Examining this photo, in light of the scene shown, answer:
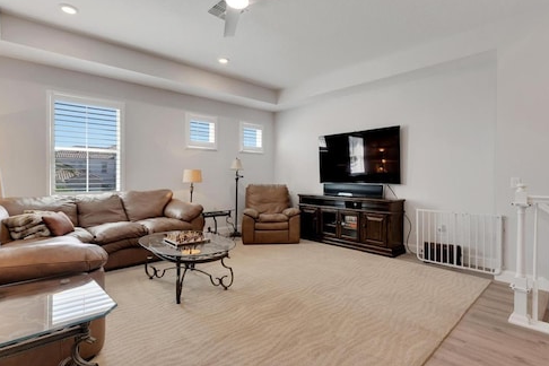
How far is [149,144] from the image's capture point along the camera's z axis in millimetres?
4966

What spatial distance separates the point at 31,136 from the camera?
395cm

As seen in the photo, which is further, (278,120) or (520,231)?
(278,120)

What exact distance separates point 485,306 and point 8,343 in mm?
3394

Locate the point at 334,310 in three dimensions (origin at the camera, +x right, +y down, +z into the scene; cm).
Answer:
(54, 113, 261)

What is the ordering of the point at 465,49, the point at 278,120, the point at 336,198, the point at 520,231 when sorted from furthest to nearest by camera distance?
the point at 278,120 → the point at 336,198 → the point at 465,49 → the point at 520,231

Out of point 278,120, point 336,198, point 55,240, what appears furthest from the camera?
point 278,120

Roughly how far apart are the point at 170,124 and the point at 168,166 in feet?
2.45

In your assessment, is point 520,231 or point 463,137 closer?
point 520,231

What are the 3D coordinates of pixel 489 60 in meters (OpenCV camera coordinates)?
(2.75, -1.57, 3.59)

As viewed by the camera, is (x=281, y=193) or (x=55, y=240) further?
(x=281, y=193)

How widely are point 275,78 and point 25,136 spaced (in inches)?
152

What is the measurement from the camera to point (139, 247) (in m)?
3.84

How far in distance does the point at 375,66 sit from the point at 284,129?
106 inches

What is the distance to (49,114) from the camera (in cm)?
407

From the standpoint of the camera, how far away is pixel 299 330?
2277 mm

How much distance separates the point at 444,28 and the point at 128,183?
5.01 metres

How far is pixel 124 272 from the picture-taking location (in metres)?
3.60

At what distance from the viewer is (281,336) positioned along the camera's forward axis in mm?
2197

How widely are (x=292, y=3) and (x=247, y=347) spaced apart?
3.16 m

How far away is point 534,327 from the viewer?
228cm

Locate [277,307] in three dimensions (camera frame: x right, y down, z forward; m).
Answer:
(0.03, 1.12, 2.65)

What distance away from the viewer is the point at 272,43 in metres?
3.87
